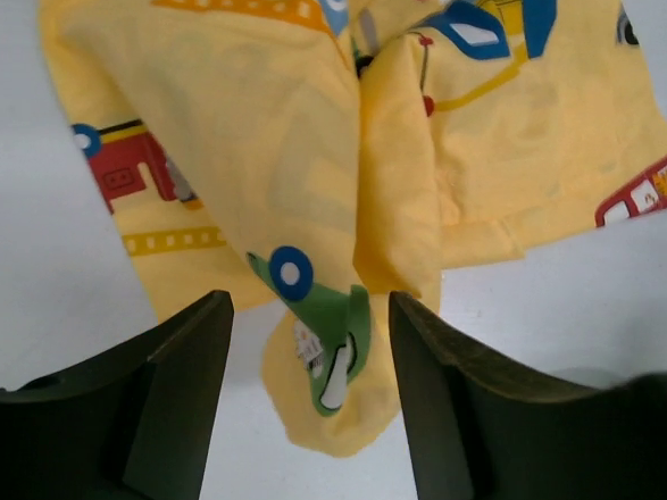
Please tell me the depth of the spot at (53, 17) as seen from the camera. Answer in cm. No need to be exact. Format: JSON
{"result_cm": 22}
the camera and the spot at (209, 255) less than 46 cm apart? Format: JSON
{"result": true}
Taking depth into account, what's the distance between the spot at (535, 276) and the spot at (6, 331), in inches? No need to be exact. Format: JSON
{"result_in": 13}
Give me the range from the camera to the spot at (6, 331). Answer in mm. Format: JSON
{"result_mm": 252}
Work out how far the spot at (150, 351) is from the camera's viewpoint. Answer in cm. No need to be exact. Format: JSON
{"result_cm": 9}
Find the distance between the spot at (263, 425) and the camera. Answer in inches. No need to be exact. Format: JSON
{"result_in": 12}
